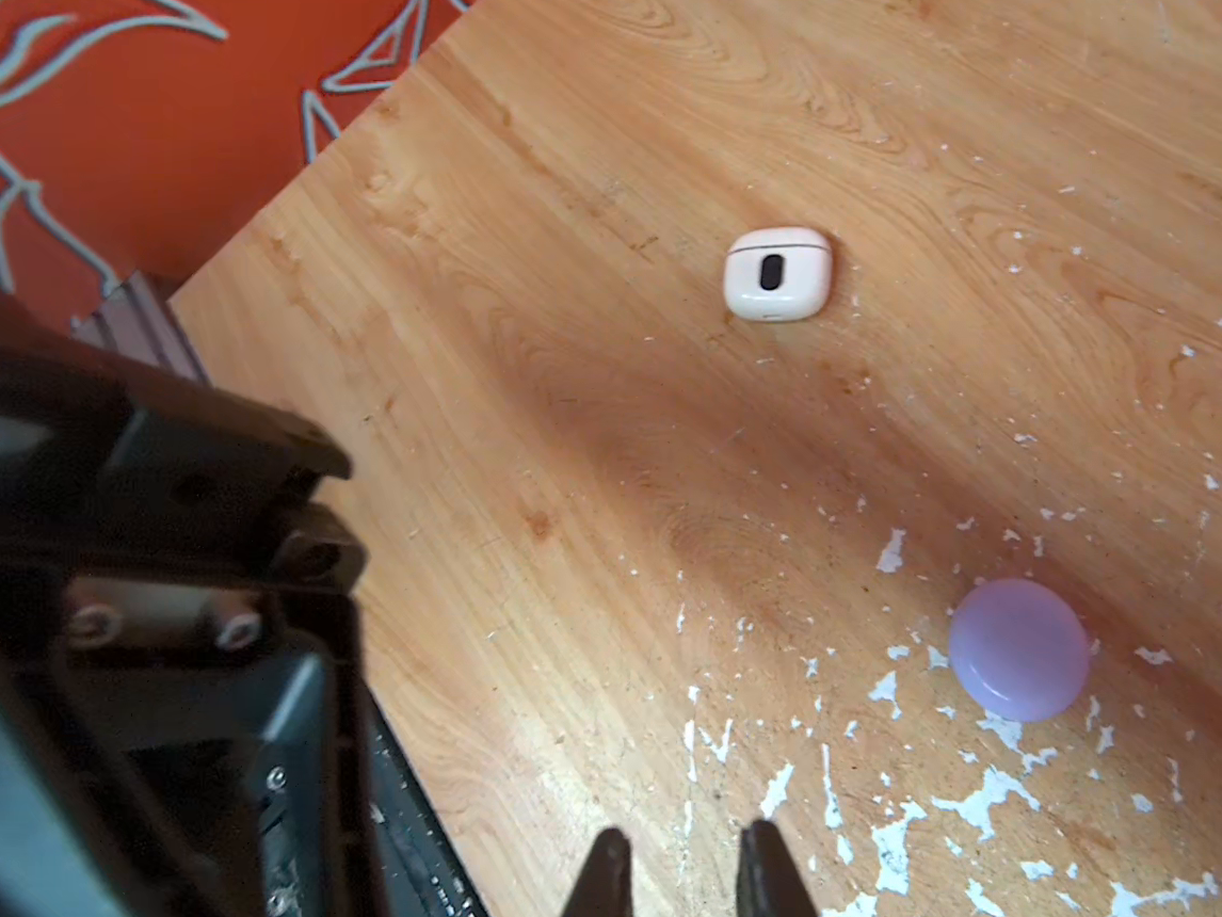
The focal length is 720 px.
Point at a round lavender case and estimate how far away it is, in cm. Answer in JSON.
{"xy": [1020, 649], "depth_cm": 26.9}
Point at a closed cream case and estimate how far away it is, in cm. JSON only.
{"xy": [777, 273], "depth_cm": 35.3}
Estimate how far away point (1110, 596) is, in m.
0.285
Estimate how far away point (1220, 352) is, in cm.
30.4
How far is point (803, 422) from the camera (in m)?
0.347
